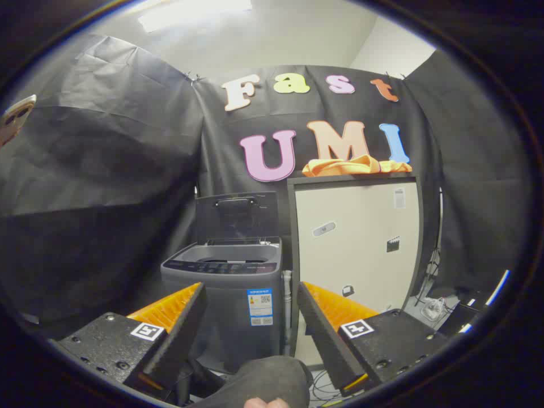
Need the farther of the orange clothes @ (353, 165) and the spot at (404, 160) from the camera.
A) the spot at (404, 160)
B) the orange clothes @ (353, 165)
A
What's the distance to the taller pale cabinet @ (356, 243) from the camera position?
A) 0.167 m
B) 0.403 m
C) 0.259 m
B
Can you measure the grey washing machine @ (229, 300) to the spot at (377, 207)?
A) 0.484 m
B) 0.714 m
A
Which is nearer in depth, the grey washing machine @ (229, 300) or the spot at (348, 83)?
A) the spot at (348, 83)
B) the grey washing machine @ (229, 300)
B
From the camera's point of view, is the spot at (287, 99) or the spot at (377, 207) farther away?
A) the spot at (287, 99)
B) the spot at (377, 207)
A
